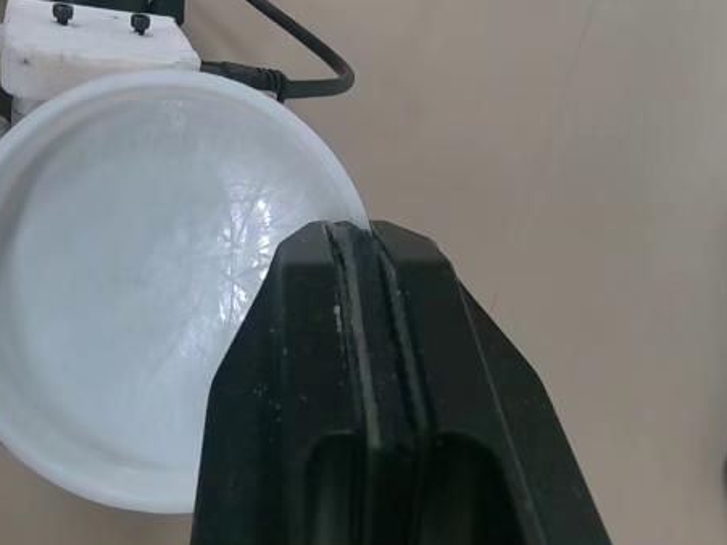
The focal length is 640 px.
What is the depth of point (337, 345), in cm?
6.3
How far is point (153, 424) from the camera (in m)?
0.099
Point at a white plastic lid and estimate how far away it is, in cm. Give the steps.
Location: (118, 229)
Endpoints: (14, 452), (240, 85)
Apparent size = √((240 - 14)² + (452 - 85)²) = 431 px
Real size ≈ 6.2 cm
Distance from the camera = focal length · real size / apparent size = 640 · 6.2 / 431 = 9.2 cm
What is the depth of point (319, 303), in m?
0.068
